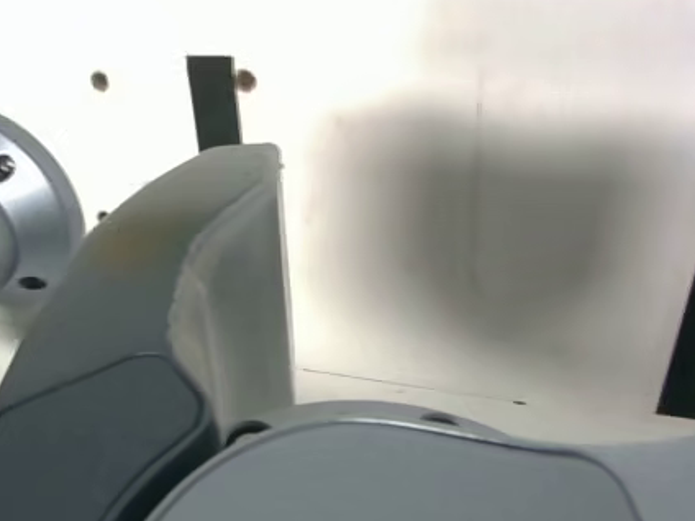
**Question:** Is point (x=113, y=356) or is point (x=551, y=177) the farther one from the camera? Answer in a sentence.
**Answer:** Measured from the camera, the farther of point (x=113, y=356) and point (x=551, y=177) is point (x=551, y=177).

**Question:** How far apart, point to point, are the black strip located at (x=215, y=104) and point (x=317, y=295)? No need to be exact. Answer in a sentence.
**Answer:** The segment joining the black strip located at (x=215, y=104) and point (x=317, y=295) has a length of 4 inches.

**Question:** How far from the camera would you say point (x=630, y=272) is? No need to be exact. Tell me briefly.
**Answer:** The camera is separated from point (x=630, y=272) by 10 inches.

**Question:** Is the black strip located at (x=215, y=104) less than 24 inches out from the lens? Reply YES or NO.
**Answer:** YES

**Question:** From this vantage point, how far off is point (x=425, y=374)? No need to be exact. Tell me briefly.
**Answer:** Point (x=425, y=374) has a depth from the camera of 12 inches.

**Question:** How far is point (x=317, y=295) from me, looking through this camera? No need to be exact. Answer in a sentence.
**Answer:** From where the picture was taken, point (x=317, y=295) is about 11 inches away.

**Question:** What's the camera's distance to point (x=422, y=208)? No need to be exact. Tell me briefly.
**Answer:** The range from the camera to point (x=422, y=208) is 10 inches.

